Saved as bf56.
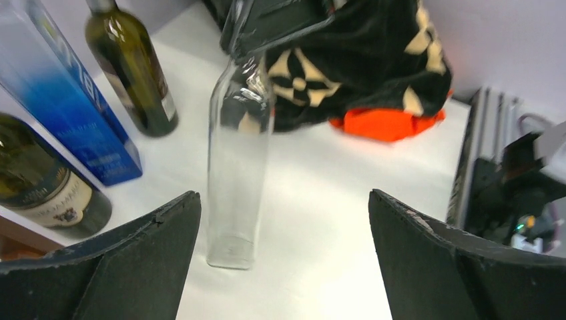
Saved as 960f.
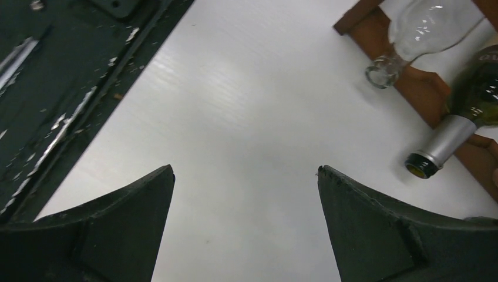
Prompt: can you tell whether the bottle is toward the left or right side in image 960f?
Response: Right.

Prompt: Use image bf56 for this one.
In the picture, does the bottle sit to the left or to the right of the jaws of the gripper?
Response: Left.

